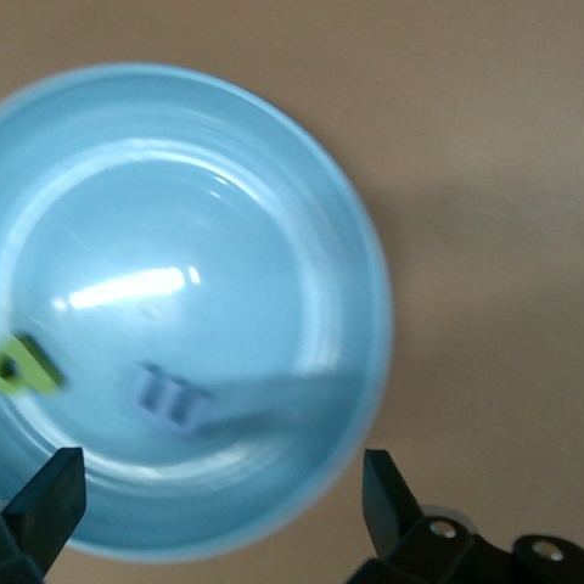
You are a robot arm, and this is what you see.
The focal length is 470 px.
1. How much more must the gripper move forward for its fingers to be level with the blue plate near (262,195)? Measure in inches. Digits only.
1.7
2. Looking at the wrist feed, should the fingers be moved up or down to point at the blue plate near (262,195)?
up
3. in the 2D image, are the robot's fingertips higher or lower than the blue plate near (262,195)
lower
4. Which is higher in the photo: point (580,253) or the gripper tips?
point (580,253)
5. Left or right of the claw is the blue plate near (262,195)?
right
